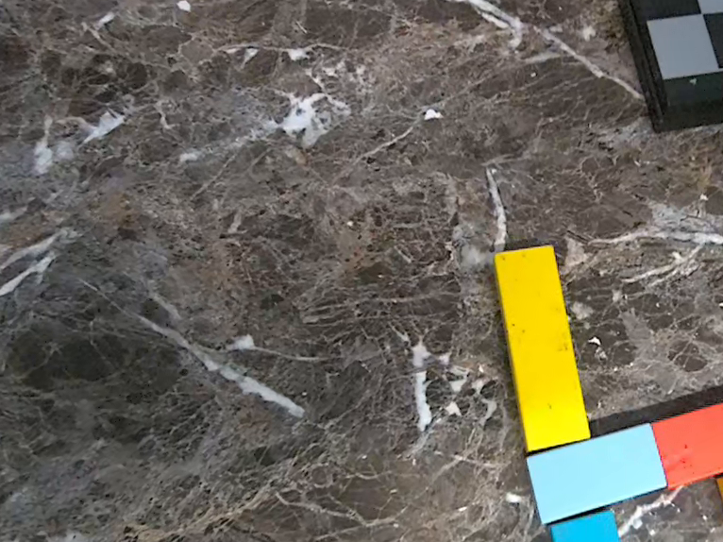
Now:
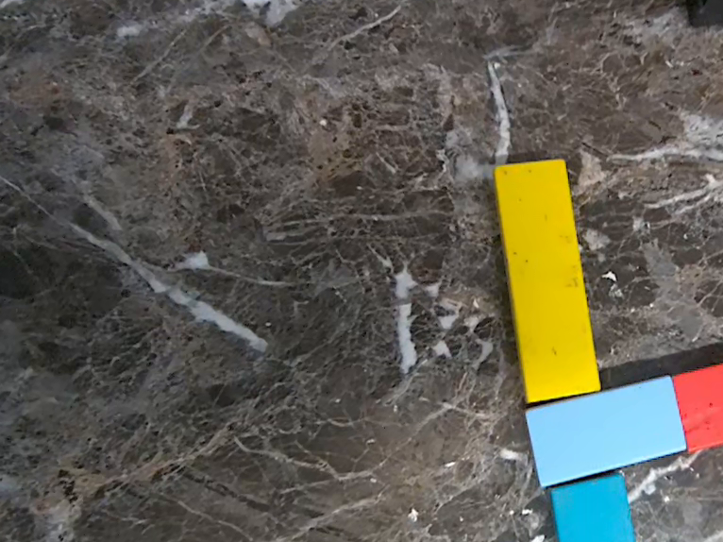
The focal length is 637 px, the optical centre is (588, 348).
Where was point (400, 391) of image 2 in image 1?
[418, 446]
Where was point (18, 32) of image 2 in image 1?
[98, 162]
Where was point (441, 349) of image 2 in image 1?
[452, 409]
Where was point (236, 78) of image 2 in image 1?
[277, 191]
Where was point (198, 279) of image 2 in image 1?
[245, 358]
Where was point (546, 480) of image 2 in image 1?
[545, 518]
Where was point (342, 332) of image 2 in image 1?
[367, 398]
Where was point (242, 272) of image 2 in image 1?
[282, 350]
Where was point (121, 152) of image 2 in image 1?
[181, 255]
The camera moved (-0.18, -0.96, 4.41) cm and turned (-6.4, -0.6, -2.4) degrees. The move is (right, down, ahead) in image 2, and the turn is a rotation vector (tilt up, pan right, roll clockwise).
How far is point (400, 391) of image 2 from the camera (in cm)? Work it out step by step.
In image 1: (418, 446)
Lens distortion: small
Without the rotation = (418, 446) rotated by (6.4, 0.6, 2.4) degrees = (424, 367)
Parallax in x = 424 - 400 = 24 px
Pixels from centre = 424 - 588 = -164 px
Depth = (focal length * move right - pixels from centre * move ahead) / parallax = (637 * (-0.18) - (-164) * 4.41) / 24 = (-114.66 - (-723.24)) / 24 = 608.58 / 24 = 25.4 cm
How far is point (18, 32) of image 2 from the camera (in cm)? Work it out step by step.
In image 1: (98, 162)
Lens distortion: small, but non-square pixels can throw off triangulation
Depth by eye: about 24.9 cm
